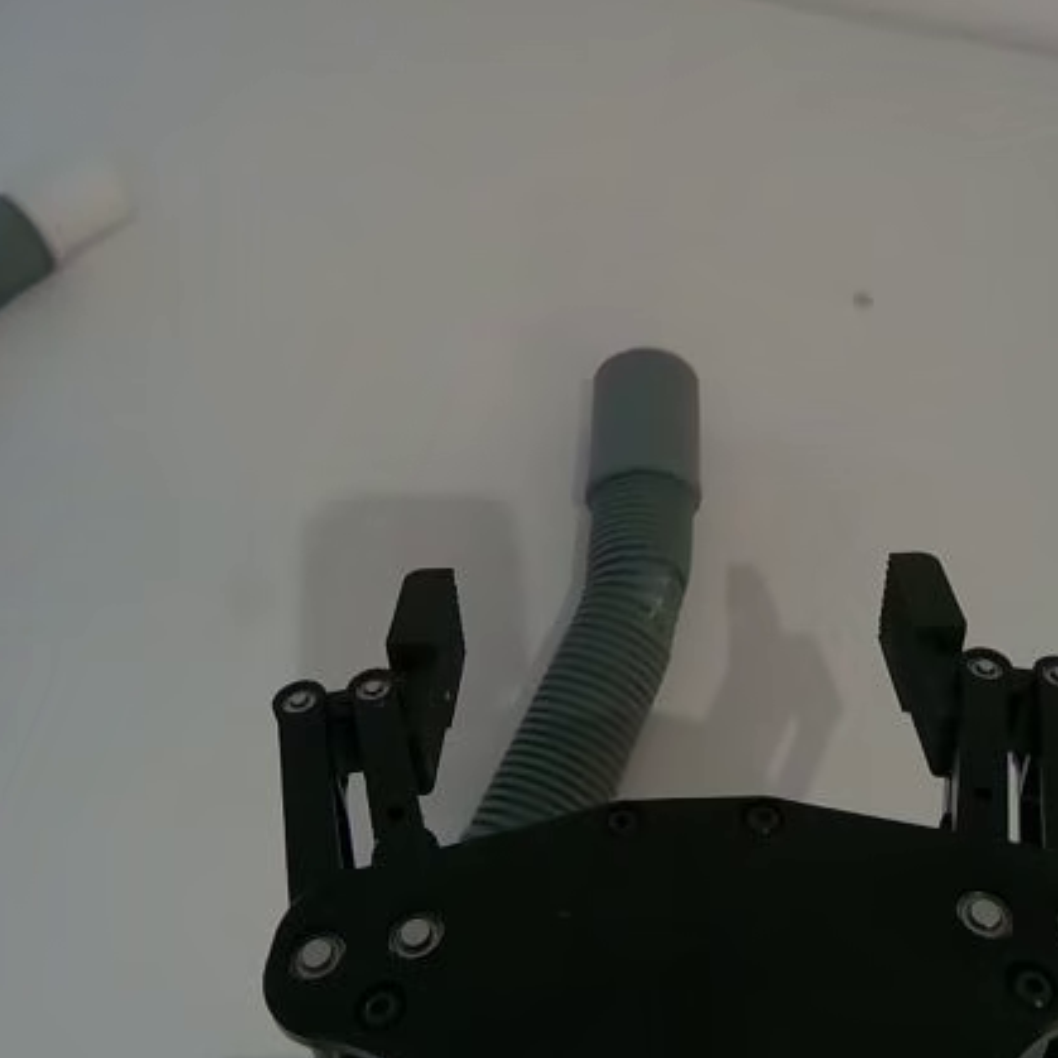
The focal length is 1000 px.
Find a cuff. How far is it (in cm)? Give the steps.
Pixel: (650, 407)
Edges: (592, 426), (698, 426)
Size in pixels = 698 - 592 = 106 px
Physical size ≈ 2.6 cm
Distance = focal length · physical size / size in pixels = 1000 · 2.6 / 106 = 24.5 cm
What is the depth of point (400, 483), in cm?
26.1
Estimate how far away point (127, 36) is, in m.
0.395
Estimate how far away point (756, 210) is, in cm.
33.1
